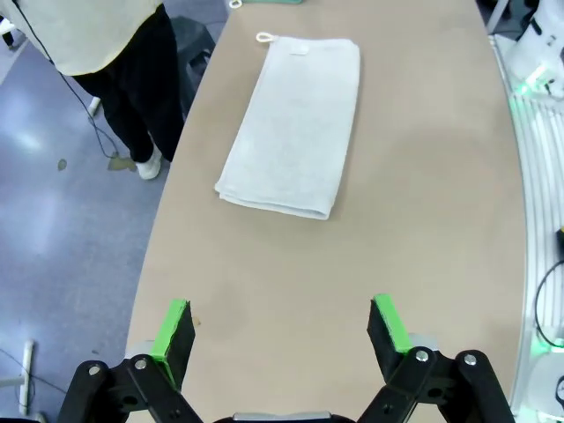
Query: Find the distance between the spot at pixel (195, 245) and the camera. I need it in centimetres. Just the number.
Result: 46
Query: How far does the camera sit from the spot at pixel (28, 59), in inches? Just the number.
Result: 80
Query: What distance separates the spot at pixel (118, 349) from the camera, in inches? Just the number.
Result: 50
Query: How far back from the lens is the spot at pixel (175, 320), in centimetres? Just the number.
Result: 12
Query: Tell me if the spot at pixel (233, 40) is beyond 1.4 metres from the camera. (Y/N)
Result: N
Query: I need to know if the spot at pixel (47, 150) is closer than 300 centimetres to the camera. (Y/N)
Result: Y
